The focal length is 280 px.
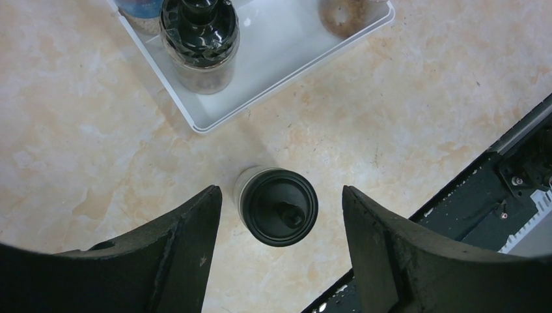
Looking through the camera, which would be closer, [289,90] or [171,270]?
[171,270]

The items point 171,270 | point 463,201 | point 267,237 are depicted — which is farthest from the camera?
point 463,201

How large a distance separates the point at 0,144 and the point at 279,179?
280 millimetres

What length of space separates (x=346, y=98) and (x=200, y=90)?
7.07 inches

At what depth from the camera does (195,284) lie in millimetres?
106

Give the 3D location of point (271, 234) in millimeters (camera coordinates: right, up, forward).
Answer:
(-7, -61, 220)

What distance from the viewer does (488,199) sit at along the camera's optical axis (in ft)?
1.31

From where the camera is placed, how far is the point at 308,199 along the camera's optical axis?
0.751ft

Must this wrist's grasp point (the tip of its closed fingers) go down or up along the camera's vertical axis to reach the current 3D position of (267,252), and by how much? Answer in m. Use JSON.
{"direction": "down", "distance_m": 0.093}

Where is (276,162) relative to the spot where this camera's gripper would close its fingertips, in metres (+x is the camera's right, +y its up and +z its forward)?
(-0.004, 0.013, 0.187)

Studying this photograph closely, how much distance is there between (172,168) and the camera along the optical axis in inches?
12.20

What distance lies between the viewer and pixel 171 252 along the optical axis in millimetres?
82

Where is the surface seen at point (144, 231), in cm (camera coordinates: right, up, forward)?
(-4.2, -2.3, 8.6)

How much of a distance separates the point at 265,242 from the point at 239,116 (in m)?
0.16

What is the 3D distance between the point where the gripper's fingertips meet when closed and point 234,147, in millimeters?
187

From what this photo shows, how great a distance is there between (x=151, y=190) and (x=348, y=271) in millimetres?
257

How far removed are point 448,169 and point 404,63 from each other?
15.9 centimetres

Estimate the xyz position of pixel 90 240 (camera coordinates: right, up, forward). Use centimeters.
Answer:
(-19.8, -8.7, 29.0)

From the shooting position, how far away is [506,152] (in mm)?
408

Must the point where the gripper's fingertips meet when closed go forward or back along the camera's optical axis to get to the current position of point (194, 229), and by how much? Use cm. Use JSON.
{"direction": "back", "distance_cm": 4.6}

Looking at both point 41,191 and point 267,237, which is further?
point 41,191

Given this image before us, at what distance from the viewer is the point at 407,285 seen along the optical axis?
7.5 cm

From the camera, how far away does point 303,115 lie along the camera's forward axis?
345 millimetres

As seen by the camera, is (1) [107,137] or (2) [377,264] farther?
(1) [107,137]

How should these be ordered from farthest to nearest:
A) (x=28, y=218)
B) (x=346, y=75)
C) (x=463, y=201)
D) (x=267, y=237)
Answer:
(x=463, y=201) > (x=346, y=75) > (x=28, y=218) > (x=267, y=237)

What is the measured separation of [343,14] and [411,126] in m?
0.17

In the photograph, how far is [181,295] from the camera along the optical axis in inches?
3.58
